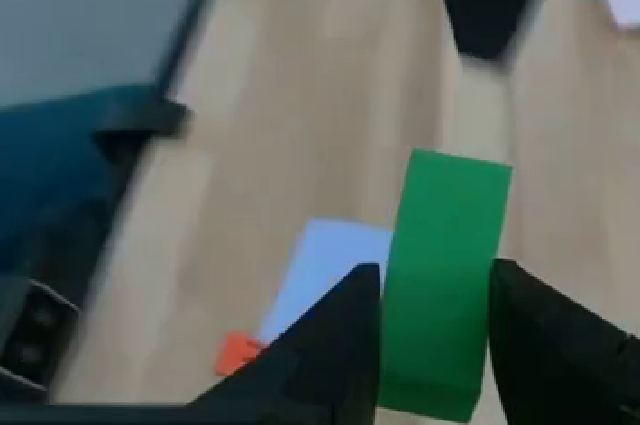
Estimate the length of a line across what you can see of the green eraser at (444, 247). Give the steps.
True size ≈ 5.2 cm
Endpoints: (421, 415), (458, 156)
Size in pixels = √((458 − 421)² + (415 − 156)²) = 262 px
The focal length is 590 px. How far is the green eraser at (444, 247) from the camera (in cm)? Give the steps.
Distance from the camera = focal length × true size ÷ size in pixels = 590 × 5.2 ÷ 262 = 11.7 cm
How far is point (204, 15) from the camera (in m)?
0.446
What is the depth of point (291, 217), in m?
0.337
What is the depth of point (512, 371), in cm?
8.9
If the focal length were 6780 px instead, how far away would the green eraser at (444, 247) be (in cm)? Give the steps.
Distance from the camera = focal length × true size ÷ size in pixels = 6780 × 5.2 ÷ 262 = 134.6 cm
